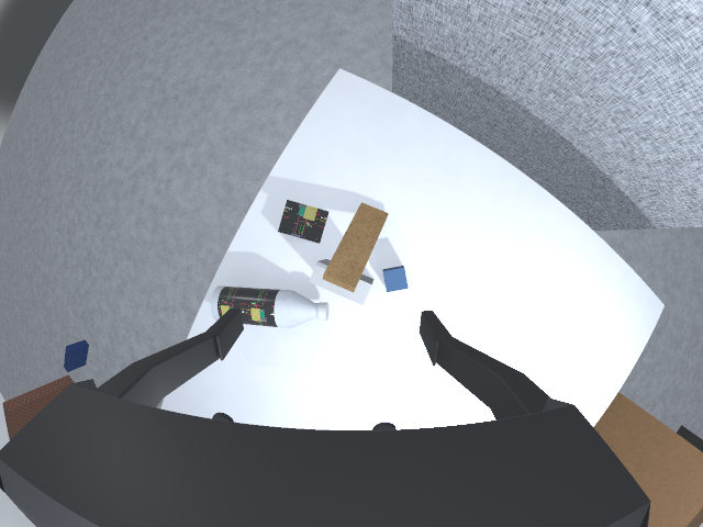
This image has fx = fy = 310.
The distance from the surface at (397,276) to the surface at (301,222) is 18.9 cm.
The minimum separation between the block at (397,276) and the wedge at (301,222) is 11.8 cm.
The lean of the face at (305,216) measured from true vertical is 79 degrees.
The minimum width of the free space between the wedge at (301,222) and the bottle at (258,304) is 9.1 cm.
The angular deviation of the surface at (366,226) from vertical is 54 degrees.
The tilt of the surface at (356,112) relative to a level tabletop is 0 degrees.
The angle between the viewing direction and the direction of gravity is 7 degrees.
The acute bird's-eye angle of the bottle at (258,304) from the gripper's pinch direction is 1 degree.
